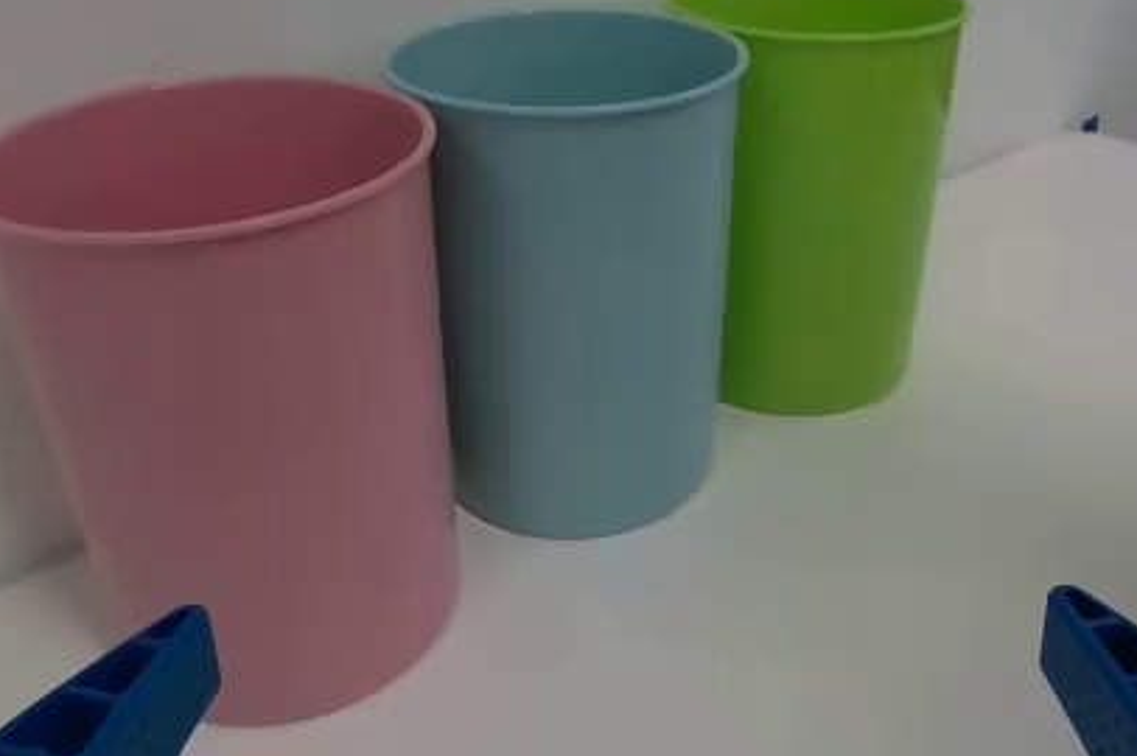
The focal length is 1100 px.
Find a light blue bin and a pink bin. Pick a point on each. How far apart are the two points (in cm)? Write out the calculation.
Light blue bin: pixel (581, 211), depth ≈ 45.1 cm
Pink bin: pixel (231, 348), depth ≈ 35.7 cm
Difference in the image plane ≈ 12.1 cm
Depth difference = 45.1 − 35.7 = 9.4 cm
Straight-line distance = √(difference in the image plane² + depth difference²) = √(12.1² + 9.4²) = 15.3 cm
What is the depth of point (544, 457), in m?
0.518
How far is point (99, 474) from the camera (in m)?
0.386
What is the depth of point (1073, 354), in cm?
69.5
